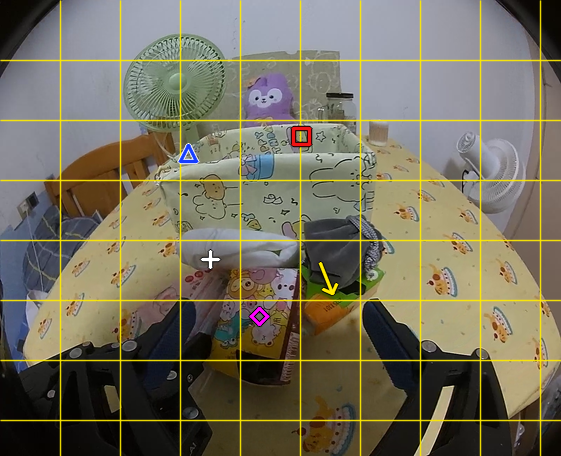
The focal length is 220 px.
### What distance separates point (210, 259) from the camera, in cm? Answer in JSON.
{"value_cm": 14.3}

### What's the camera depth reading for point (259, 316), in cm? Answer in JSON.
{"value_cm": 12.3}

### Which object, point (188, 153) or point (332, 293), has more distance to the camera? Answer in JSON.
{"value": "point (188, 153)"}

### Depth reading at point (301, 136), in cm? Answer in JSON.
{"value_cm": 27.4}

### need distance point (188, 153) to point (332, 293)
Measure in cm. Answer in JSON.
{"value_cm": 21.4}

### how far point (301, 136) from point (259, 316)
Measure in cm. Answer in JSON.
{"value_cm": 24.5}

